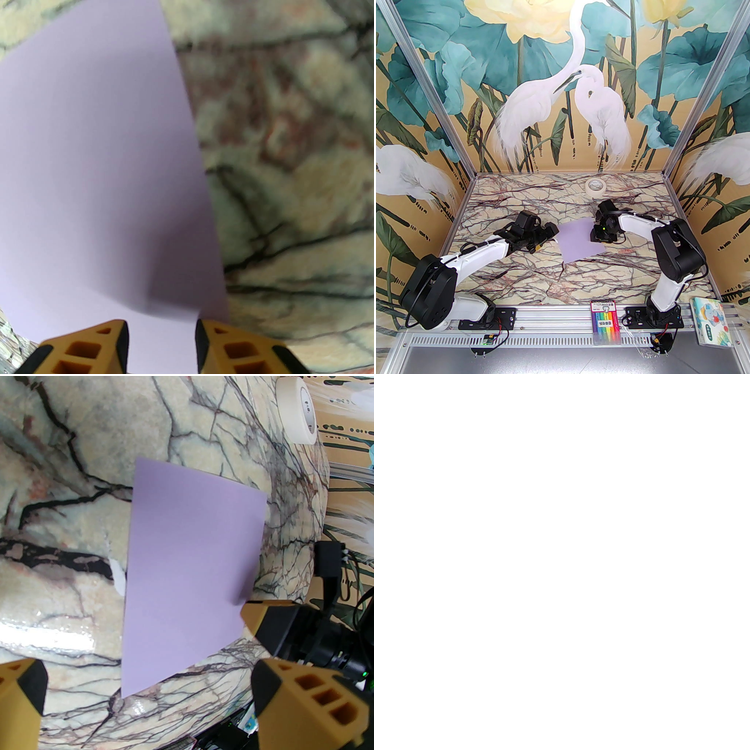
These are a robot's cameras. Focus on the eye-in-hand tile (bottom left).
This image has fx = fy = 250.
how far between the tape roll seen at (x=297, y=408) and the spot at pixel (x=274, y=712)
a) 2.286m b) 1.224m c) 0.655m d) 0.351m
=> d) 0.351m
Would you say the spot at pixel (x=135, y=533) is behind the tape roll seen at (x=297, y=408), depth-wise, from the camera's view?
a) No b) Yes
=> a) No
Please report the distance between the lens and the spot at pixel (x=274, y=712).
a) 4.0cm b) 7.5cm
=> b) 7.5cm
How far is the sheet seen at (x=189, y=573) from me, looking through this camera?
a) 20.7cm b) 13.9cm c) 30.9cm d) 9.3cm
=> a) 20.7cm
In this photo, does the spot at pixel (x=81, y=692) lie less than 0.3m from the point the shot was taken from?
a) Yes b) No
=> a) Yes
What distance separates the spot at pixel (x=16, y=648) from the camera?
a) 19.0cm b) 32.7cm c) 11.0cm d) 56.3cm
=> c) 11.0cm
